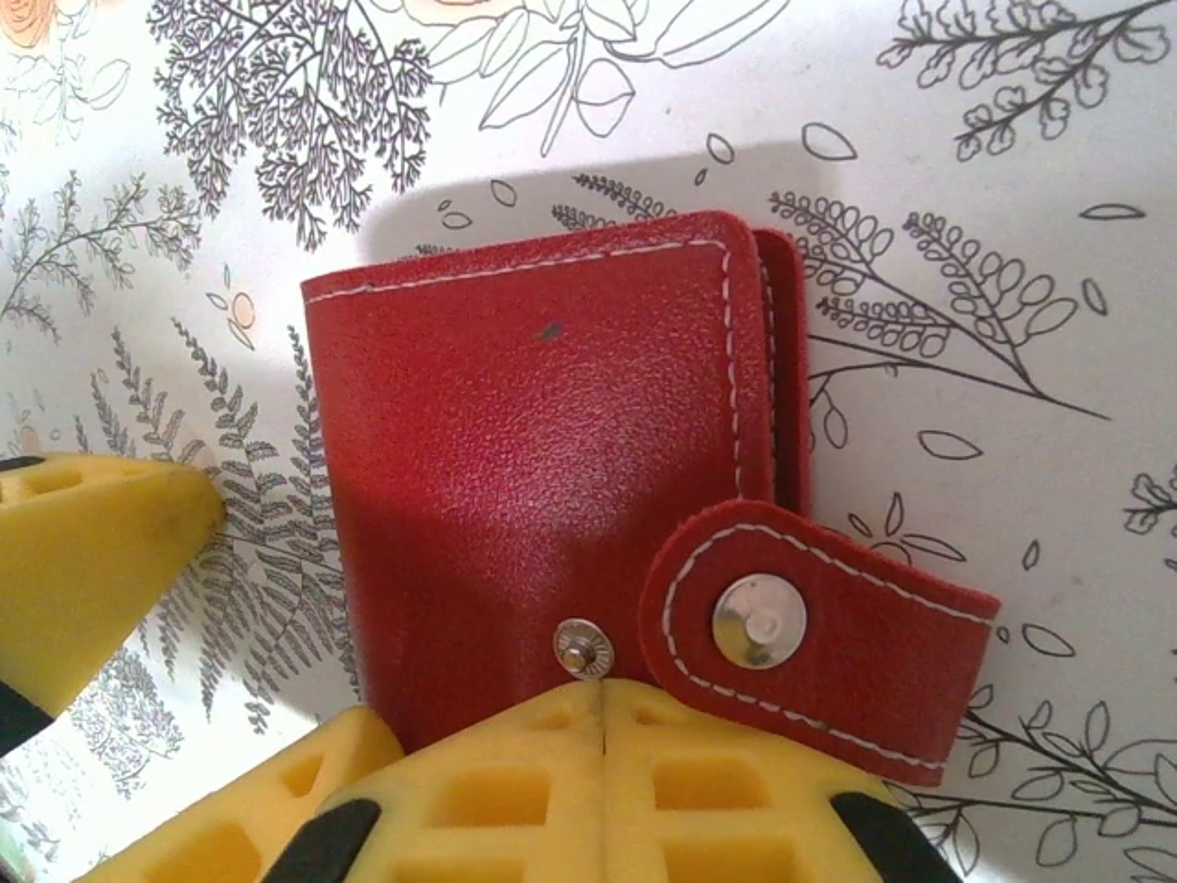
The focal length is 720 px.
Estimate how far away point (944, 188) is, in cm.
7.6
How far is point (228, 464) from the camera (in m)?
0.160
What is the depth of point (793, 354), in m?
0.082
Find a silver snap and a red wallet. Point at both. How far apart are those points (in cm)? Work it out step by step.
Silver snap: at (758, 620), depth ≈ 7.0 cm
Red wallet: at (565, 418), depth ≈ 8.6 cm
Gap in the image plane ≈ 2.8 cm
Depth gap = 8.6 - 7.0 = 1.6 cm
Total distance = sqrt(gap in the image plane^2 + depth gap^2) = sqrt(2.8^2 + 1.6^2) = 3.2 cm
